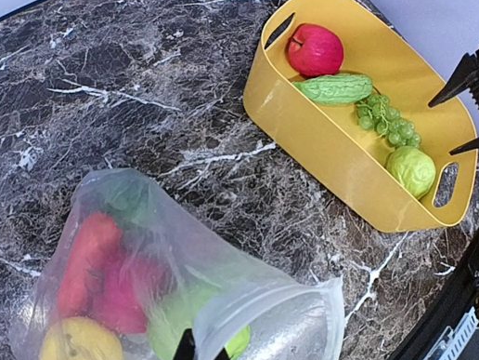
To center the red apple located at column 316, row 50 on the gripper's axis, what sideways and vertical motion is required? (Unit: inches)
To center the red apple located at column 316, row 50 on the tool axis, the gripper moves 6.1 inches right and 3.1 inches up.
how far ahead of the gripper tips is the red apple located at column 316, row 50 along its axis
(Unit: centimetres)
Around 34.5 centimetres to go.
